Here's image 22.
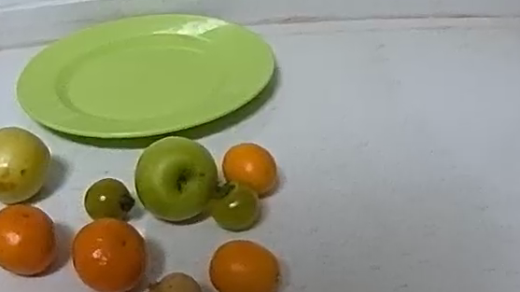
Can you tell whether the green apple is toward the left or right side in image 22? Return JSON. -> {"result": "left"}
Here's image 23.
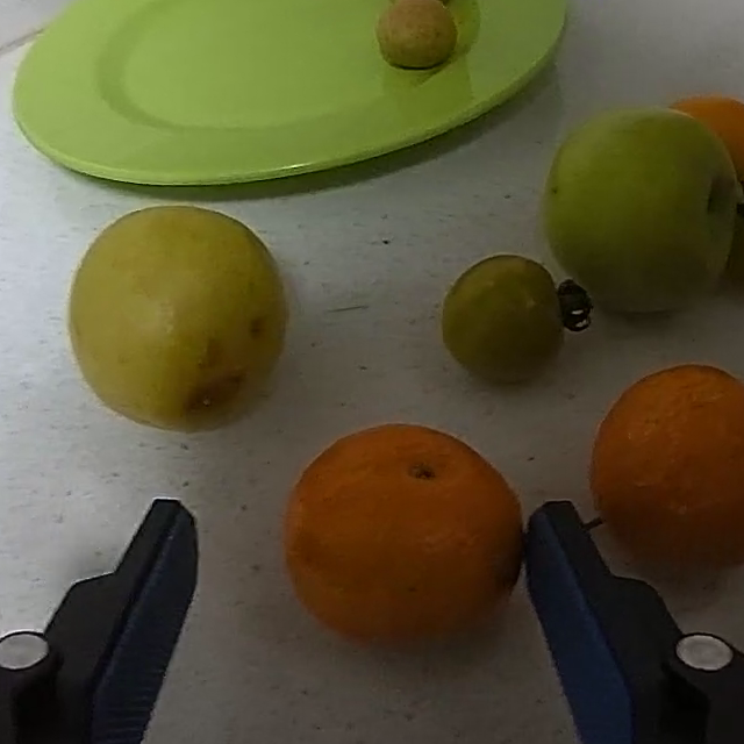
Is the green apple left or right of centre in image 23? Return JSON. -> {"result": "right"}
